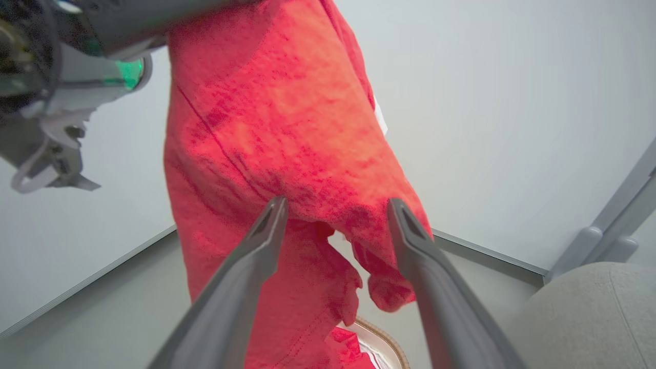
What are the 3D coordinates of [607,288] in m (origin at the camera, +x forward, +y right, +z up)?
(0.293, 0.349, -0.132)

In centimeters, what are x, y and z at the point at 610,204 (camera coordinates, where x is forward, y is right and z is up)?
(48.8, 58.0, -4.5)

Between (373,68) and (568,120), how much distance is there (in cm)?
40.7

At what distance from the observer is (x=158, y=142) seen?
576 millimetres

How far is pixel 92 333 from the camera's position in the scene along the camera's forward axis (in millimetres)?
514

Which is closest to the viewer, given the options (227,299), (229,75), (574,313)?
(227,299)

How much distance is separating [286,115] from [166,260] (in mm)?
759

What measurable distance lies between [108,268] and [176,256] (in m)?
0.15

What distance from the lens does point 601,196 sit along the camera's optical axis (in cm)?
48.9

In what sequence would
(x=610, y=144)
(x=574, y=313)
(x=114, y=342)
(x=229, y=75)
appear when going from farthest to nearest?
(x=114, y=342)
(x=610, y=144)
(x=574, y=313)
(x=229, y=75)

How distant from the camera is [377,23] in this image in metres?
0.55

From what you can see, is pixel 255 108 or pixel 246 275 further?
pixel 255 108

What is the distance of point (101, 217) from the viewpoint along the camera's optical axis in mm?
521

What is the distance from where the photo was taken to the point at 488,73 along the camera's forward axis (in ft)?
1.63

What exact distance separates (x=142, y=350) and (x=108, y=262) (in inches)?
8.37

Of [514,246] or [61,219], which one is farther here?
[514,246]

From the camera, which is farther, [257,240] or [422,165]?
[422,165]

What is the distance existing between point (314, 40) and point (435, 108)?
54.3 centimetres

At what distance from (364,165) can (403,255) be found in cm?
4.3

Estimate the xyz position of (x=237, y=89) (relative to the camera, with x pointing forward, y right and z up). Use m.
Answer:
(0.106, -0.038, 0.040)

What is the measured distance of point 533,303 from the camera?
0.39 m

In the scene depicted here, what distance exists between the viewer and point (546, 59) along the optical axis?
0.44 m

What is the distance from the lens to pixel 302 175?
0.11 meters
